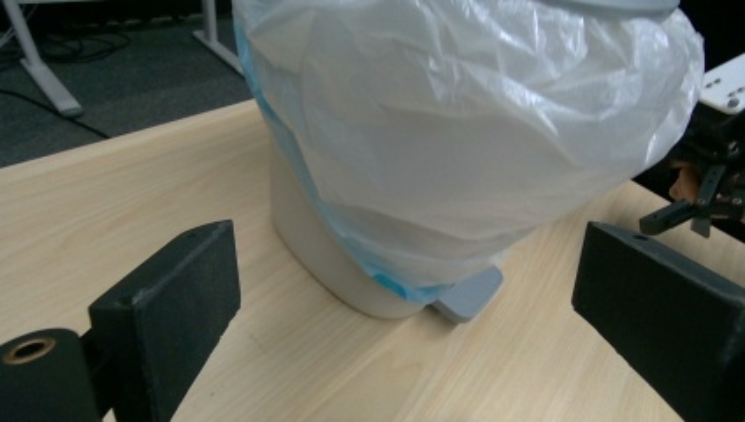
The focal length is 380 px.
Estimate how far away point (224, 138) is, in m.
0.425
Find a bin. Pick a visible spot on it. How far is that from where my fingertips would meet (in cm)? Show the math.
Where the fingertips would meet: at (404, 236), depth: about 11.4 cm
Bin: at (457, 150), depth: about 14.6 cm
Ahead = object depth - fingertip depth = 14.6 - 11.4 = 3.2 cm
Right of the fingertips: about 2.3 cm
Down from the fingertips: about -3.1 cm
Distance = sqrt(ahead^2 + right^2 + down^2) = sqrt(3.2^2 + 2.3^2 + (-3.1)^2) = 5.0 cm
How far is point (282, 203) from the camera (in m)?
0.305
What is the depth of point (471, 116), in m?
0.133
